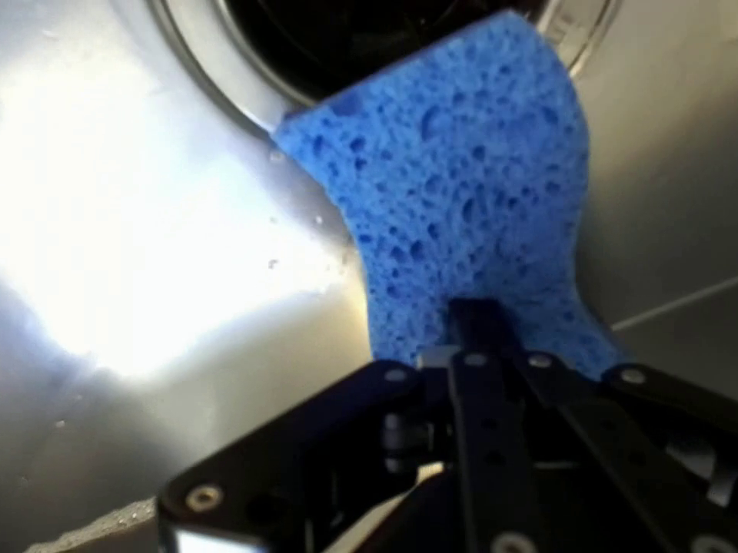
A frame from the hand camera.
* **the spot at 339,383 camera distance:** 11.8 cm
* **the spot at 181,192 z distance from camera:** 16.4 cm
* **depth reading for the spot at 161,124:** 15.3 cm
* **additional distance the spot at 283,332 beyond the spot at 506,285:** 3.4 cm
